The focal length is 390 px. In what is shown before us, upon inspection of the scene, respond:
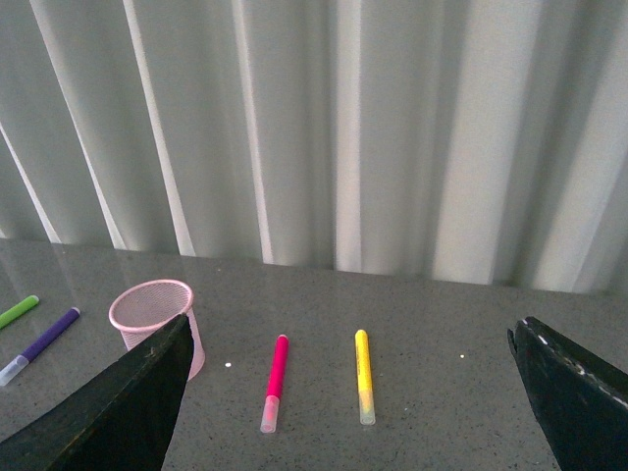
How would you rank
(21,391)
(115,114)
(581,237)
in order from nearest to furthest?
1. (21,391)
2. (581,237)
3. (115,114)

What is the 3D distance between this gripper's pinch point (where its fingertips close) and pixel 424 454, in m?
0.349

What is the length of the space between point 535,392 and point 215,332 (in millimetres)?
502

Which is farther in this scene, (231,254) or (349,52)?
(231,254)

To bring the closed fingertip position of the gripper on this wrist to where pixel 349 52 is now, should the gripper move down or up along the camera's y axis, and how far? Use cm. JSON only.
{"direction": "up", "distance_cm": 26.3}

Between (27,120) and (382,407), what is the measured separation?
72.8 centimetres

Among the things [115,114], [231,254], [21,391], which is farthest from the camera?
[231,254]

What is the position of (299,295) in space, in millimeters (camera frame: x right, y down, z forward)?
(-23, 88, 618)

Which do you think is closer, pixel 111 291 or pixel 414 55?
pixel 414 55

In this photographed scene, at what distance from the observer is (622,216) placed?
53.7 cm

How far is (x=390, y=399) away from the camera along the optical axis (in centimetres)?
43.6

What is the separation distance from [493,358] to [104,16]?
0.713m

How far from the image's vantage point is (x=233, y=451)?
387 mm

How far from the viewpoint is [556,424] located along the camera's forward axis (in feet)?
0.273

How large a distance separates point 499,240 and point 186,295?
0.471 metres

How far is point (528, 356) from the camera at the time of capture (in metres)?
0.093

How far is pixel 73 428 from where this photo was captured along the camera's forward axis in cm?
6.2

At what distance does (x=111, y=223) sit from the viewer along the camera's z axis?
2.380ft

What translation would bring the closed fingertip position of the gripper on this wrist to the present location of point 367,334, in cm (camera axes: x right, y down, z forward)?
(6.5, 10.6, 43.3)

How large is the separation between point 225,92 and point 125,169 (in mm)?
235

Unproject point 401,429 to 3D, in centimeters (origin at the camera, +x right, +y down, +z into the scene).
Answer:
(9.1, 19.6, 40.3)

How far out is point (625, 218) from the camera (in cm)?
54.0

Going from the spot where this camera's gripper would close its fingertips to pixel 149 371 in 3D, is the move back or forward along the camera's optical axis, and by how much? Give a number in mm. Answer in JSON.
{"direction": "back", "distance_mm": 23}

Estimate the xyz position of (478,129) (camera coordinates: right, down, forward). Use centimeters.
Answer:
(21.8, -14.8, 51.6)

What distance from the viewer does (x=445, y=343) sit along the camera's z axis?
0.512 meters

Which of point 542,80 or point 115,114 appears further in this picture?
point 115,114

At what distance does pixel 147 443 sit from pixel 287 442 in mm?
355
